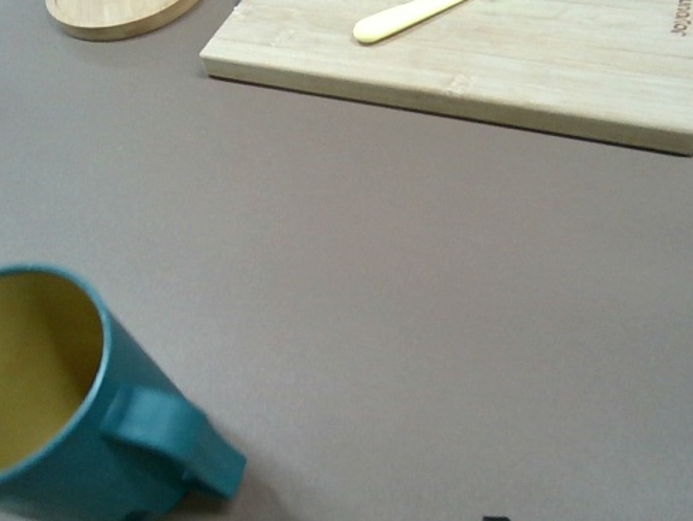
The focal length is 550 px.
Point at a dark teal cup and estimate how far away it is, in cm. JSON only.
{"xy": [37, 414], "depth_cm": 23.9}
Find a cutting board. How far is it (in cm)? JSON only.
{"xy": [607, 67], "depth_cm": 33.1}
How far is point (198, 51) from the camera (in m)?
0.414
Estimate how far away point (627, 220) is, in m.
0.295
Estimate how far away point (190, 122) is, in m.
0.375
